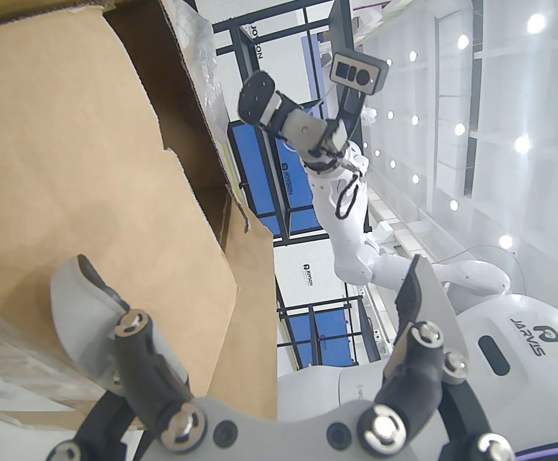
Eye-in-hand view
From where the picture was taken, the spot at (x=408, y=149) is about 5548 mm away.
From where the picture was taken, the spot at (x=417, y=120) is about 5076 mm away.
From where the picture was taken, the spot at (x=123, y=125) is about 130 mm away.
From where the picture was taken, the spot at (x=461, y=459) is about 55 mm away.
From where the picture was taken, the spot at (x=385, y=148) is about 6104 mm away.
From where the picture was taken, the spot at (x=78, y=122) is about 107 mm away.
